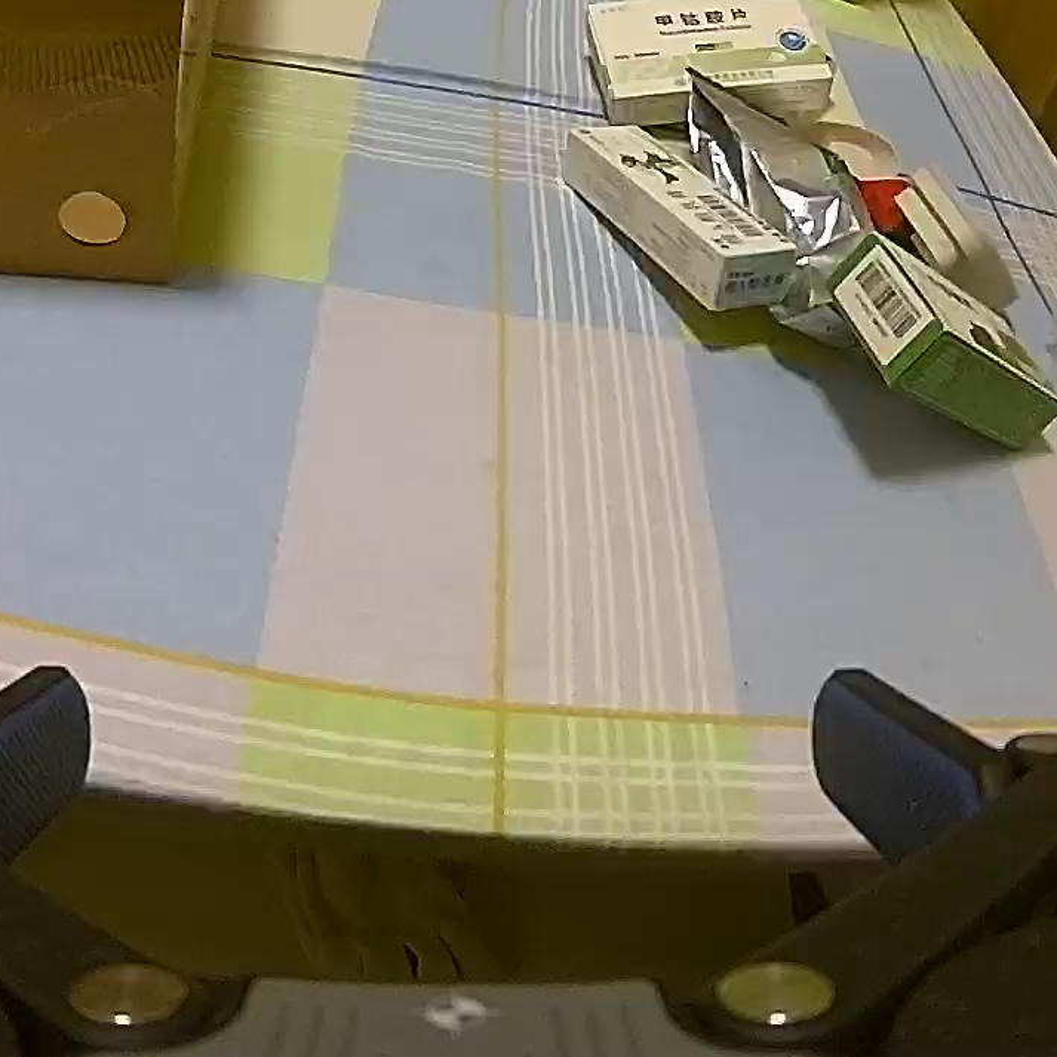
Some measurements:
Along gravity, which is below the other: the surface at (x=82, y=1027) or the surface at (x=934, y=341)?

surface at (x=934, y=341)

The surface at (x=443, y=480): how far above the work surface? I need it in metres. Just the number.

0.000

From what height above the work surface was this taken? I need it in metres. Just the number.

0.280

